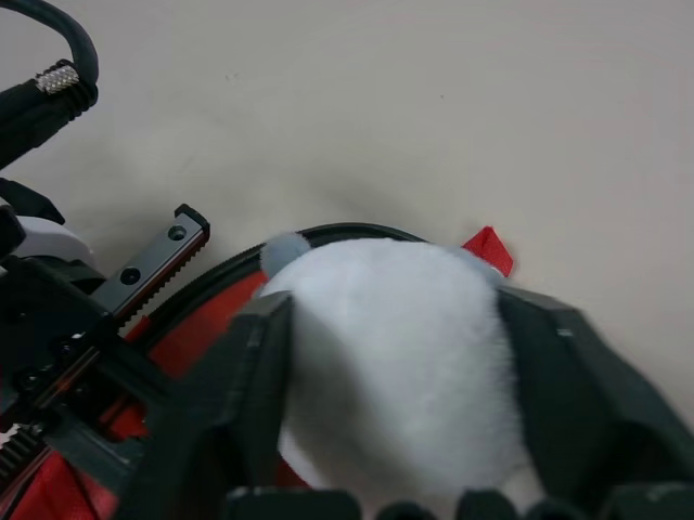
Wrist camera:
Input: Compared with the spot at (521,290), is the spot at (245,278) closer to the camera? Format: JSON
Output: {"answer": false}
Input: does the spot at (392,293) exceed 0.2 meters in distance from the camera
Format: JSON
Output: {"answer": false}
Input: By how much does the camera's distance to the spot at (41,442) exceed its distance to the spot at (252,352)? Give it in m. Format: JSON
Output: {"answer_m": 0.049}
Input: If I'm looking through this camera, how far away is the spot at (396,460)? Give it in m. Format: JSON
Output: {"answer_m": 0.084}
